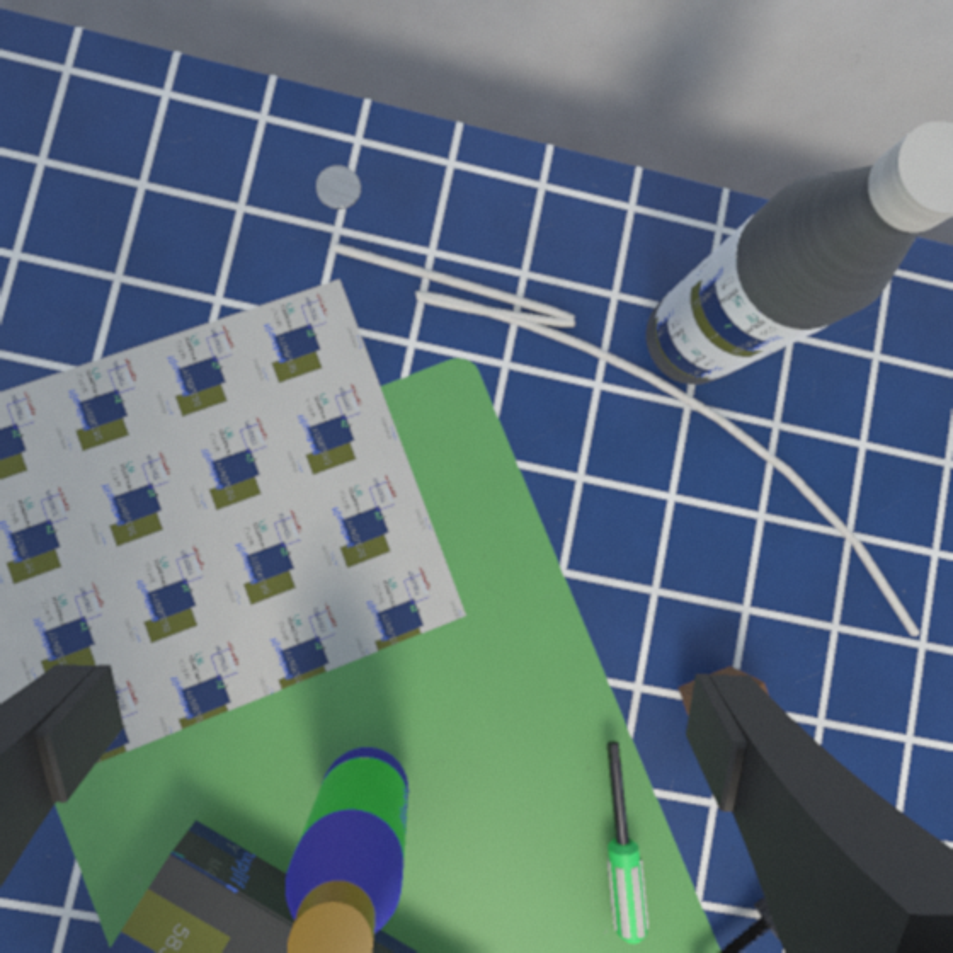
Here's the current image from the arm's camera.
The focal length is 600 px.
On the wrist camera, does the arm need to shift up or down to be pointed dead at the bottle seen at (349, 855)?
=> To aim directly at the bottle seen at (349, 855), the end effector must shift, in its own camera frame, down.
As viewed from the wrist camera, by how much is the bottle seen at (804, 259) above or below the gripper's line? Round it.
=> The up/down offset of the bottle seen at (804, 259) from the tool axis, in the end effector's frame, is 7 cm up.
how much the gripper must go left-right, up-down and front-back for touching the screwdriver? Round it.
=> Relative to the gripper's fingertips, the screwdriver is positioned 9 cm to the right, 24 cm down and 16 cm forward.
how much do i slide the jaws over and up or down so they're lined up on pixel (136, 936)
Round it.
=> The sideways and vertical offset from the gripper's axis to pixel (136, 936) is 15 cm to the left and 24 cm down.
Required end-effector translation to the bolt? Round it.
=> Using the gripper's own axes, the move from the fingertips to the bolt is 17 cm to the right, 28 cm down and 15 cm forward.
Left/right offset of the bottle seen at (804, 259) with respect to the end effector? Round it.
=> The left/right displacement of the bottle seen at (804, 259) relative to the tool tip is 14 cm to the right.
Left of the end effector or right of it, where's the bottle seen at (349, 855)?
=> The side of the gripper that the bottle seen at (349, 855) is on is the left.
